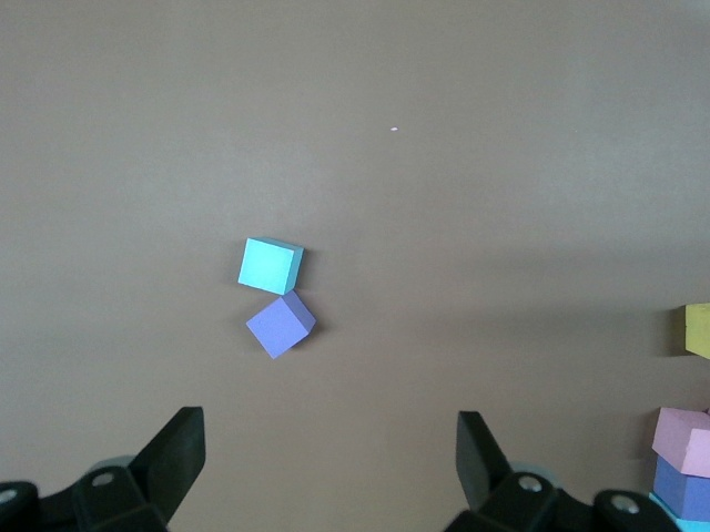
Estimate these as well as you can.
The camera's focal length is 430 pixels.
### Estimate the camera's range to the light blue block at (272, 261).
541 millimeters.

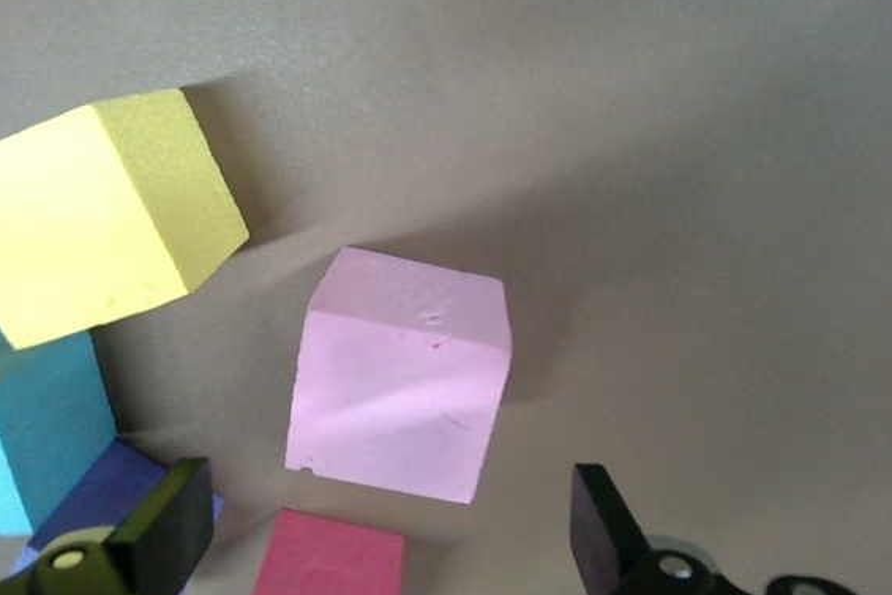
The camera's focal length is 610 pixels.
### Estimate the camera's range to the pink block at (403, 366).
188 millimeters.

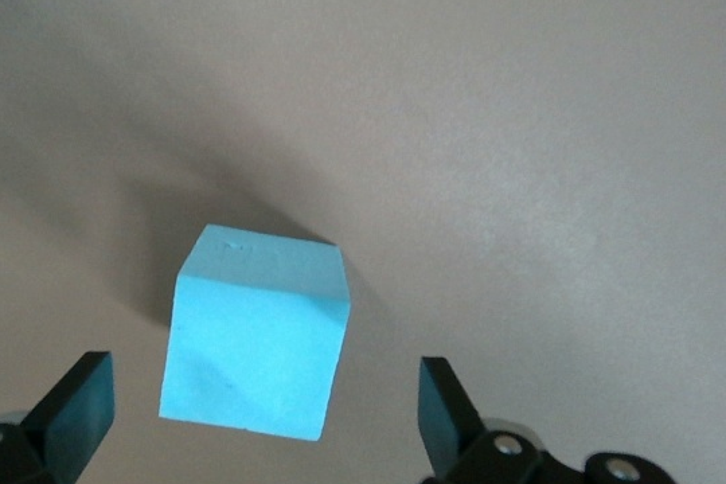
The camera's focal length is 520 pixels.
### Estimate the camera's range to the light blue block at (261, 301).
178 millimeters.

